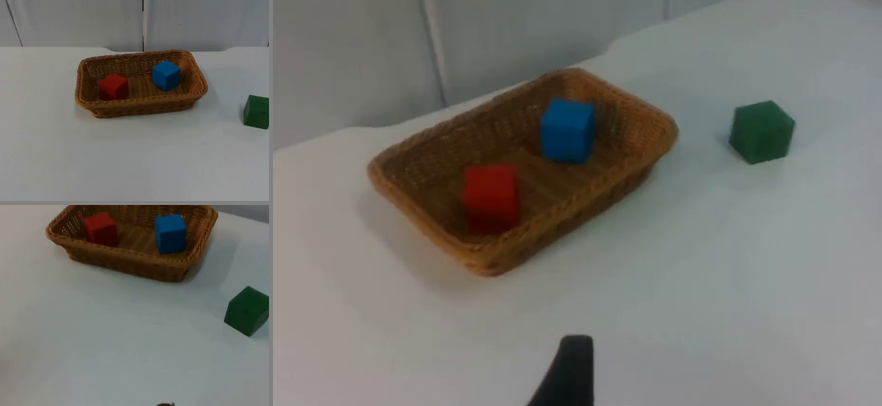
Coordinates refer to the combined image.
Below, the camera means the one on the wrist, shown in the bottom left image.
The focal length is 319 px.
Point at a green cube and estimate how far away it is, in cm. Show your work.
Location: (249, 310)
Edges: (237, 330), (258, 291)
Apparent size = √((258 − 237)² + (330 − 291)²) = 44 px
True size ≈ 6.6 cm
Depth = focal length × true size ÷ apparent size = 319 × 6.6 ÷ 44 = 47.9 cm
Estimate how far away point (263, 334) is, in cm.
49.8
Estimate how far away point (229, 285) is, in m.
0.57
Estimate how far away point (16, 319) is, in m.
0.54
